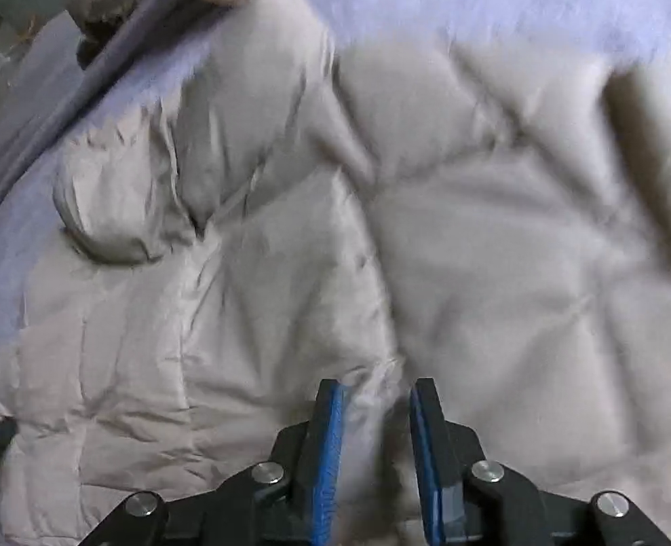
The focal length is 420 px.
Please report the distance between the lens and the surface at x=640, y=17. I need it in mm.
Answer:
Around 157 millimetres
The quilted jacket at pixel x=521, y=246: less than 300 millimetres from camera? Answer yes or no.
Answer:
Yes
At what distance from the camera does the surface at x=437, y=100 appear (mm)?
Answer:
Around 161 millimetres
Taking the surface at x=635, y=421 as the closer one, how much farther is the surface at x=399, y=459 (mm)?
Answer:
Around 31 millimetres
